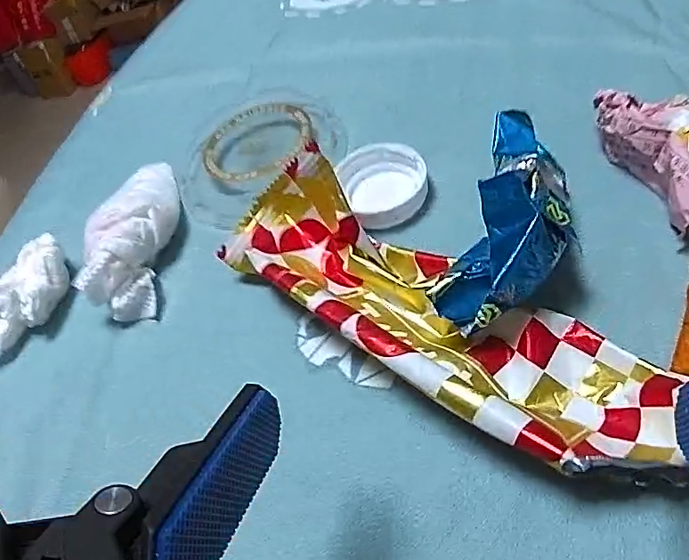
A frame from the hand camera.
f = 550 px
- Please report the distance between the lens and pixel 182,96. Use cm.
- 32.3 cm
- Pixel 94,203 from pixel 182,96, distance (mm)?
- 91 mm
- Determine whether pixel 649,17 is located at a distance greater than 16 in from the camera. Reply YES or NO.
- NO
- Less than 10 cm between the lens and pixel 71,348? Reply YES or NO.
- NO
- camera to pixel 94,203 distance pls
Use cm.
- 28.2 cm
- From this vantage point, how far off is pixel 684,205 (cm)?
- 16.5 cm
